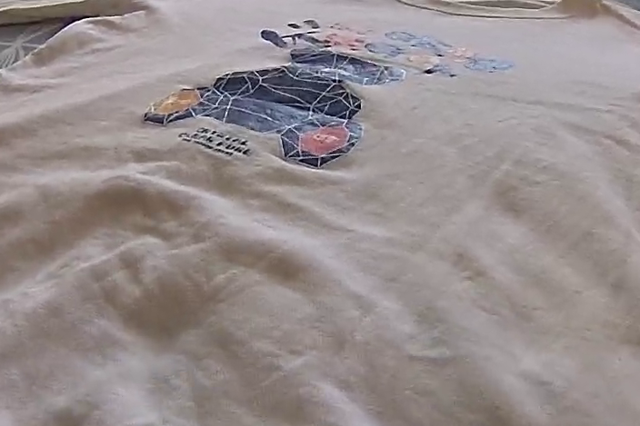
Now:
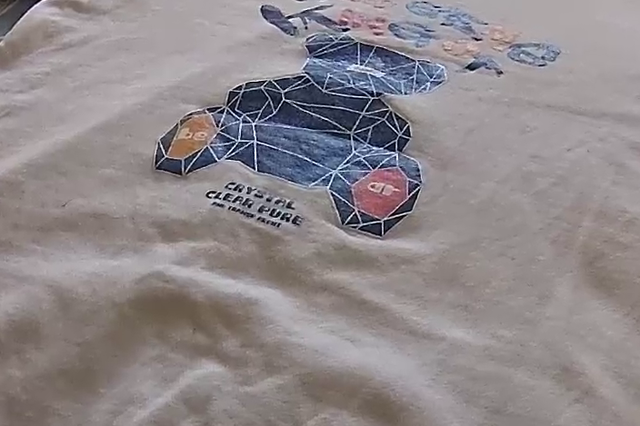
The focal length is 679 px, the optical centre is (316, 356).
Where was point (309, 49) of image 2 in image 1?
[292, 56]
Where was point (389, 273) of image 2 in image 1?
[316, 189]
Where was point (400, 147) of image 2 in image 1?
[350, 116]
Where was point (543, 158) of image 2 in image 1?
[474, 126]
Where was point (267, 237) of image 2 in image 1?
[220, 161]
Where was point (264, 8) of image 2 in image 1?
[264, 31]
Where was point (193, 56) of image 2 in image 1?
[196, 59]
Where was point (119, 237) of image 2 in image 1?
[101, 160]
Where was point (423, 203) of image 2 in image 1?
[359, 149]
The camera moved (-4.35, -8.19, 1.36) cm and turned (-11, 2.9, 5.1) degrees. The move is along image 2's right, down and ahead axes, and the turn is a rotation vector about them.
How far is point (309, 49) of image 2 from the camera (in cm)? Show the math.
Same point in image 1: (292, 56)
Lens distortion: too large to triangulate
Estimated depth ≈ 29.4 cm
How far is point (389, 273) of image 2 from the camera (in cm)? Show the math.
Same point in image 1: (316, 189)
Lens distortion: small
With the camera's turn undone = (316, 189) rotated by (11, -2.9, -5.1) degrees = (258, 44)
Shift in y = 44 − 273 = -229 px
Pixels from centre = 44 − 356 = -312 px
Depth = (focal length × move down − pixels from centre × move ahead) / shift = (679 × (-8.19) − (-312) × 1.36) / (-229) = (-5561.01 − (-424.32)) / (-229) = -5136.69 / (-229) = 22.4 cm
